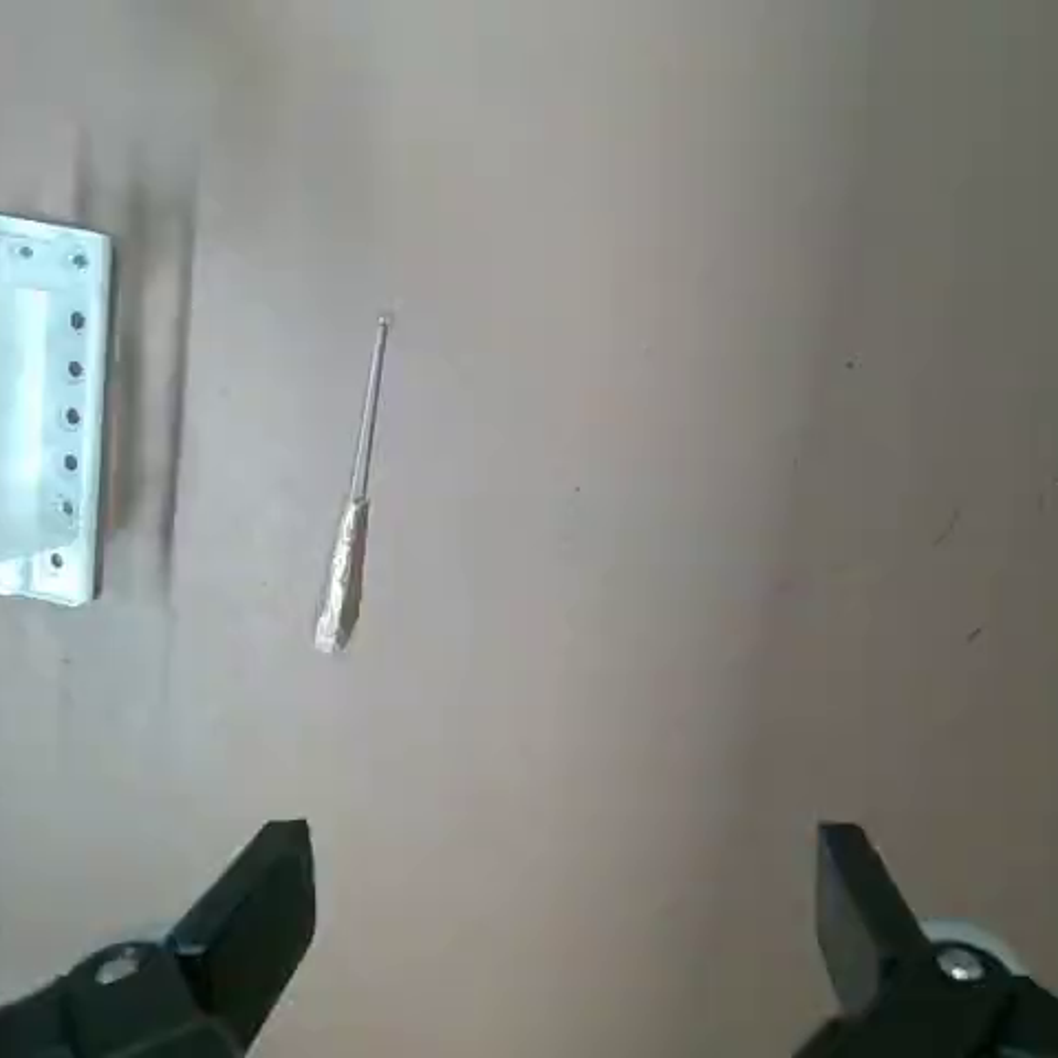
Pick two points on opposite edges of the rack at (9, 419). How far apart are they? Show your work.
Real span: about 22.1 cm
Edge pixels: (12, 217), (12, 596)
Span in pixels = 596 - 217 = 379 px
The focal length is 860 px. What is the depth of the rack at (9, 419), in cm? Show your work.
Depth = focal length * real span / span in pixels = 860 * 22.1 / 379 = 50.1 cm
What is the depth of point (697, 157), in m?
0.425
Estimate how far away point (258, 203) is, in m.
0.462
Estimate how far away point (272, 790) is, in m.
0.528
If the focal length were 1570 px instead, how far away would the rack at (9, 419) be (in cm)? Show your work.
Depth = focal length * real span / span in pixels = 1570 * 22.1 / 379 = 91.5 cm
